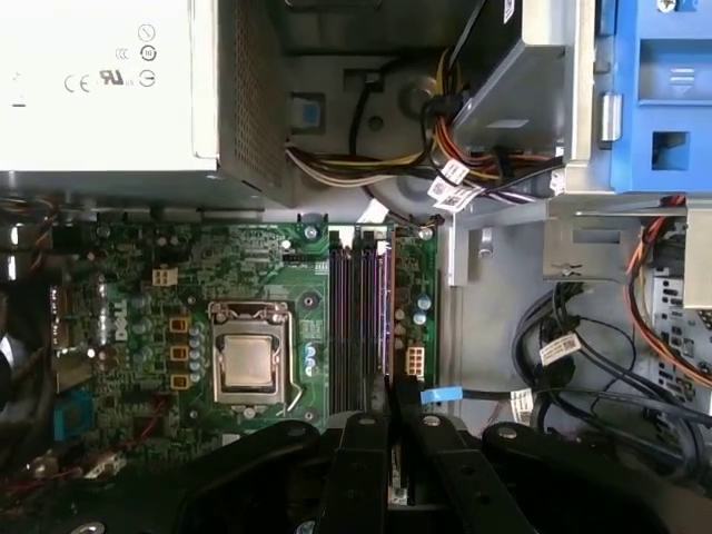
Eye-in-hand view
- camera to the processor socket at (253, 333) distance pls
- 27.8 cm
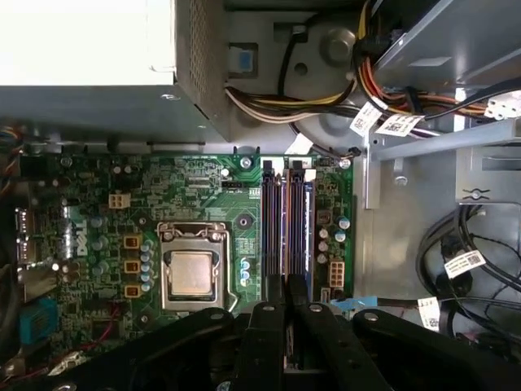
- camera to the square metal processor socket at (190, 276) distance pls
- 23.6 cm
